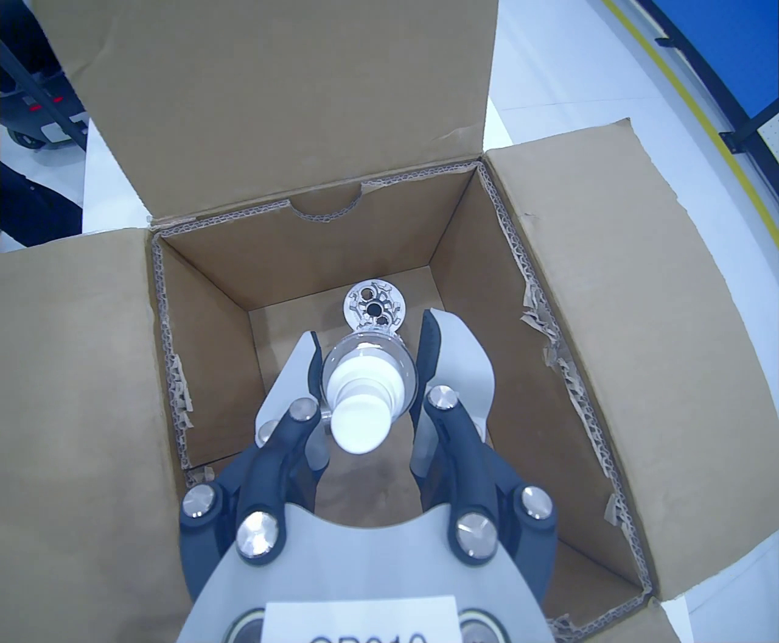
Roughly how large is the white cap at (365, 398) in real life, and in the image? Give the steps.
Real size ≈ 3.1 cm
Edge pixels: (358, 355), (374, 448)
Apparent size = √((374 - 358)² + (448 - 355)²) = 94 px
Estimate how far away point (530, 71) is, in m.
1.330
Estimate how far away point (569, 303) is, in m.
0.178
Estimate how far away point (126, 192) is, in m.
0.361
